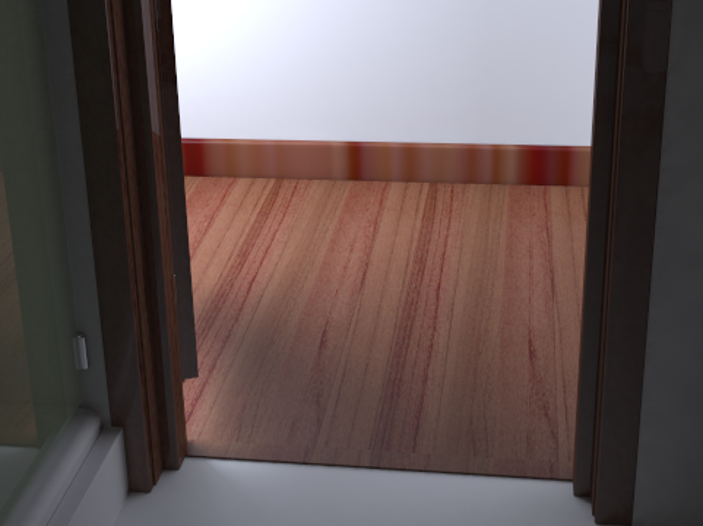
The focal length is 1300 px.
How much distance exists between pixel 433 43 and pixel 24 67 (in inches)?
70.5

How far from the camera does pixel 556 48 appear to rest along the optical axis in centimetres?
343

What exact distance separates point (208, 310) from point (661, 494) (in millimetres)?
1157

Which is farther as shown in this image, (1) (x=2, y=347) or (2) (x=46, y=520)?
(2) (x=46, y=520)

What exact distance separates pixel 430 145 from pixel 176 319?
1485 mm

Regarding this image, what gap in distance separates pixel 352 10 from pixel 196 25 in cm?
43

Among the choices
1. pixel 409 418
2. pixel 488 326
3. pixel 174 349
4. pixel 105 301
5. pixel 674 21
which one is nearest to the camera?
pixel 674 21

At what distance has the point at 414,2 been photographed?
3.43m

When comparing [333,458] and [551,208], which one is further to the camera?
[551,208]

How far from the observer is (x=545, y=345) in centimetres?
270

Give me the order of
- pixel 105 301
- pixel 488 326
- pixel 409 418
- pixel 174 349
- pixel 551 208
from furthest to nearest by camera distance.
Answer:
pixel 551 208 → pixel 488 326 → pixel 409 418 → pixel 174 349 → pixel 105 301

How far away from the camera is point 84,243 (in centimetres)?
206

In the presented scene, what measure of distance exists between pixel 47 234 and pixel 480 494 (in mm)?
851

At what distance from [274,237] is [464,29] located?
76cm

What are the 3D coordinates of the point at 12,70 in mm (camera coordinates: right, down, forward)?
(-477, -270, 1798)

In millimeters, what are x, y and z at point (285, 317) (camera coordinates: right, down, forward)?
(-145, 120, 2842)

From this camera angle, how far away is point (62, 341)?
2.05 metres

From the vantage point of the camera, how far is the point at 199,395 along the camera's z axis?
2533 mm

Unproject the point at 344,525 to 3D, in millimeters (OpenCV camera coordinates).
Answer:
(-13, 432, 2143)

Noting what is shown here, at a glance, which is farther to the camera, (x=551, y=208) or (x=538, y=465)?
(x=551, y=208)

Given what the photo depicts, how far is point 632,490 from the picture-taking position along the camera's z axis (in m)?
2.11

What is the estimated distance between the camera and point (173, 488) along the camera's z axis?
2246mm

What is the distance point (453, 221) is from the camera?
3.34 m
